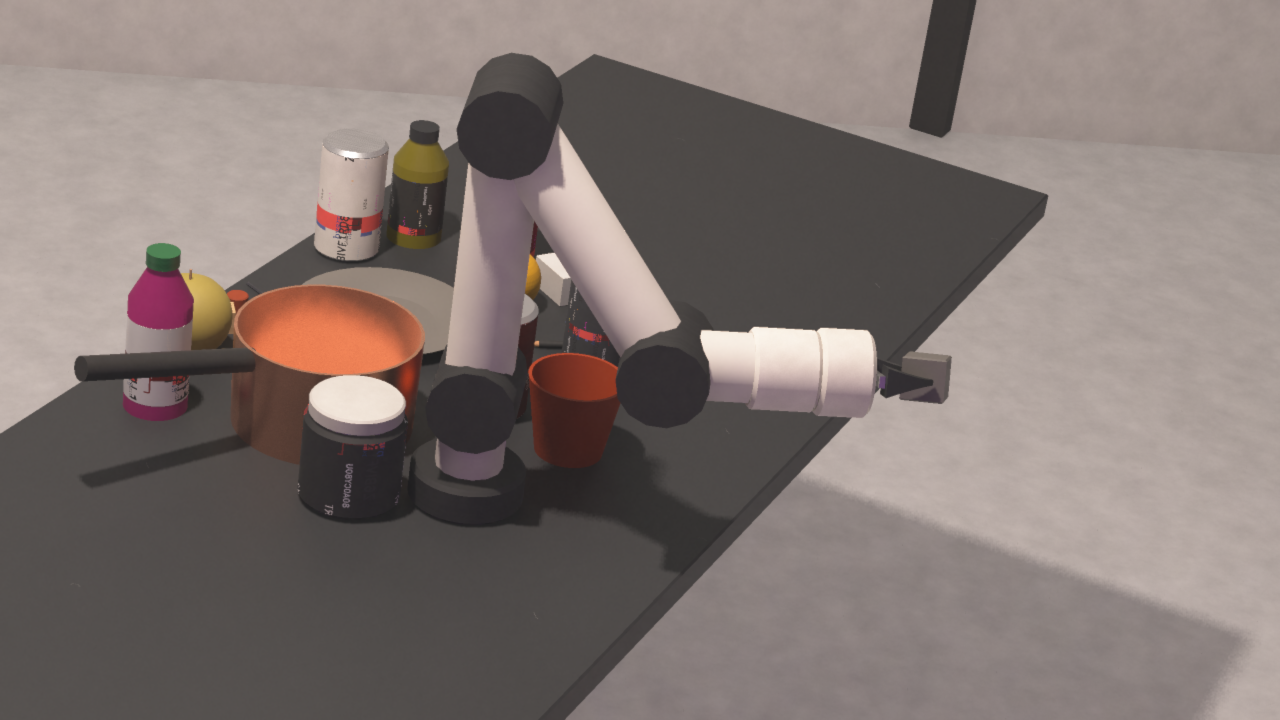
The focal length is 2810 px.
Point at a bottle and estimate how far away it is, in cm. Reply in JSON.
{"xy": [418, 189], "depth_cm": 284.4}
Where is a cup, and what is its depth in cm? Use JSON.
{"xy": [572, 408], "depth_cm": 248.8}
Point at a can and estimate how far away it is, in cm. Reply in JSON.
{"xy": [351, 195], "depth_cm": 279.0}
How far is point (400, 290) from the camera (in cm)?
277.4
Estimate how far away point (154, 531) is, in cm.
235.0
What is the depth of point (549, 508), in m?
2.465
